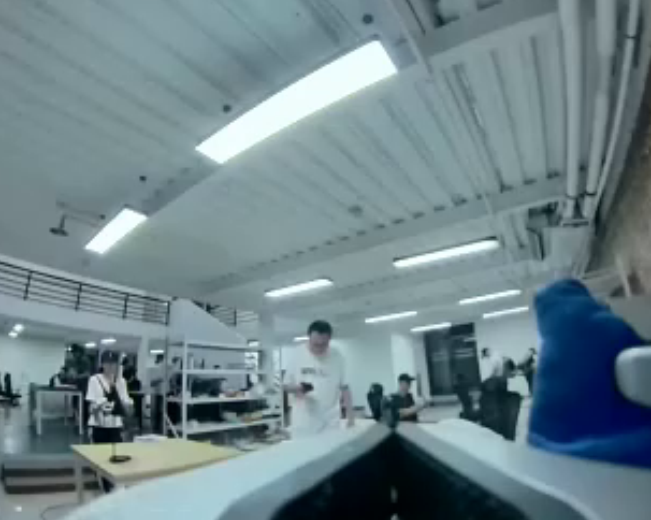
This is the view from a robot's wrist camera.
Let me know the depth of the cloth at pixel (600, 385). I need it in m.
0.116 m, roughly.
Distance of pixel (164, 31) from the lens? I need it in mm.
Pixel (164, 31) sits about 1355 mm away.
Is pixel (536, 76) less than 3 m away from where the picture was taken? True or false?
true
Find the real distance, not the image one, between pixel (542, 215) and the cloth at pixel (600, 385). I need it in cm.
Approximately 363.1 cm.
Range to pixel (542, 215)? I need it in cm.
About 296.4 cm.
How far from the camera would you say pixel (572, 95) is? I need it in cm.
Depth: 118.8 cm.
